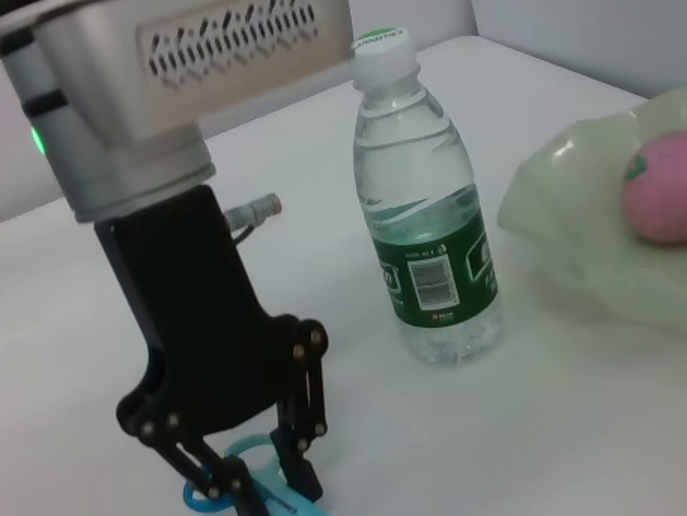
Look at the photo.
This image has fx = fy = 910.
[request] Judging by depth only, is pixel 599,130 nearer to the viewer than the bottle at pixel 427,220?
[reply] no
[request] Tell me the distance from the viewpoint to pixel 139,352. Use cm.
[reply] approx. 60.2 cm
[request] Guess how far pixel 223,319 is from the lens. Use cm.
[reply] approx. 34.5 cm
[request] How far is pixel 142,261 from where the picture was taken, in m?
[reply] approx. 0.325 m
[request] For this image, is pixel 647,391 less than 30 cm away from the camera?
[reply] no
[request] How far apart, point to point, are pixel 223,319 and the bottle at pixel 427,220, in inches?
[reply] approx. 5.5 in
